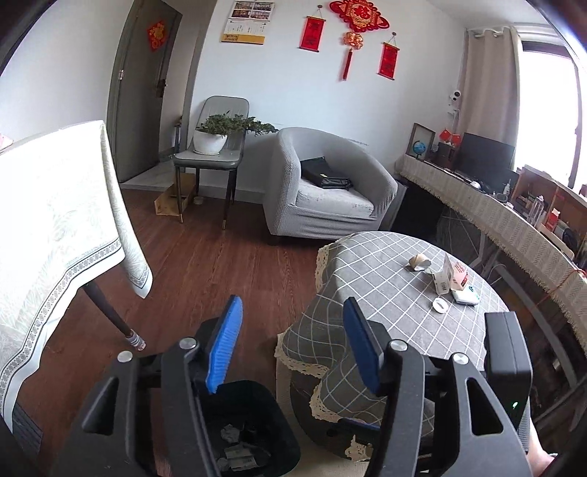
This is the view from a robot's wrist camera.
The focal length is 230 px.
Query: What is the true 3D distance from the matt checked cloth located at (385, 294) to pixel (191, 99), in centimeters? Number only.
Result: 178.0
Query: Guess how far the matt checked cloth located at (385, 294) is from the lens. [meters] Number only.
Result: 0.339
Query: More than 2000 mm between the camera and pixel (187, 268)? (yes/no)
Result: No
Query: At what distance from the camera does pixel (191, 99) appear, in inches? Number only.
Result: 52.2
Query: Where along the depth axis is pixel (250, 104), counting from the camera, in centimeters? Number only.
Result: 139.8
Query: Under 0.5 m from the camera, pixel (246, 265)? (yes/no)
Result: No
